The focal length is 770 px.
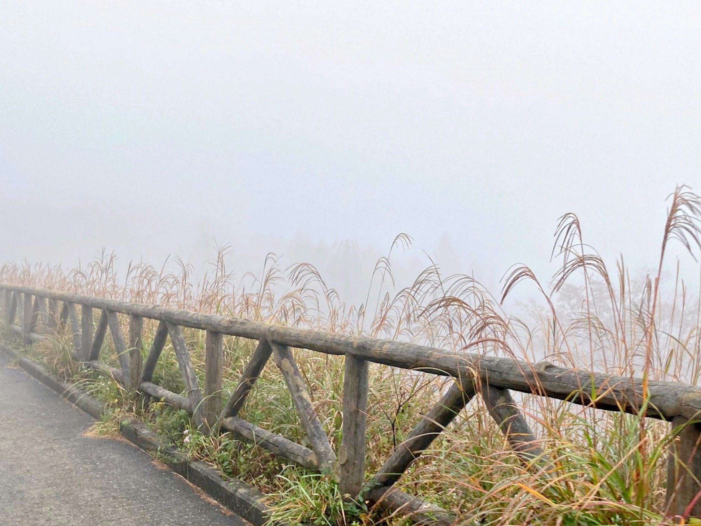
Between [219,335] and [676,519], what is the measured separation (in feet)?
12.9

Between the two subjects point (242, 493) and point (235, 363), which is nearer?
point (242, 493)

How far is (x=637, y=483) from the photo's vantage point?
244cm

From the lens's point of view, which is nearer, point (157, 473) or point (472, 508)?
point (472, 508)

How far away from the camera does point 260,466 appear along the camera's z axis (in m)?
5.19

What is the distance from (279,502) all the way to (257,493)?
0.41 meters

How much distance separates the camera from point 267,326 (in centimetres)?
498

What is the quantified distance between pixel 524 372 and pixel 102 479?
3.67 m

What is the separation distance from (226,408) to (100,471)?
3.63 feet

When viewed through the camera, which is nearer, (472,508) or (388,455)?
(472,508)

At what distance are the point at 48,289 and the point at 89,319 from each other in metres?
3.92

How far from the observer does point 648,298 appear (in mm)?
3204

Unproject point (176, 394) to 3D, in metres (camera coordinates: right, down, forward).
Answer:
(-1.51, 1.14, 6.61)

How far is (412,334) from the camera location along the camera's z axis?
5.15 m

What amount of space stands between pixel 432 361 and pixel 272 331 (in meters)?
1.59

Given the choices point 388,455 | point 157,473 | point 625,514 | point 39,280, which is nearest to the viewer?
point 625,514

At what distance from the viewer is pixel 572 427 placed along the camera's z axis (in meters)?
2.91

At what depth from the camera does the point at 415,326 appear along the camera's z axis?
5173mm

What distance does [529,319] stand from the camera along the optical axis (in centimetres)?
406

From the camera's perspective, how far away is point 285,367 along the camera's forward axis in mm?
4795

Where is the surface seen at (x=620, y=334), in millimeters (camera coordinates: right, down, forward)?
(1135, 302, 3189)

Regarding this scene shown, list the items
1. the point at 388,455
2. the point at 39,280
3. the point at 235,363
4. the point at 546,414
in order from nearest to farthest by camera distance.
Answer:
the point at 546,414
the point at 388,455
the point at 235,363
the point at 39,280

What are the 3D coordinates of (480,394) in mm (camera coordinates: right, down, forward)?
(568, 576, 3308)
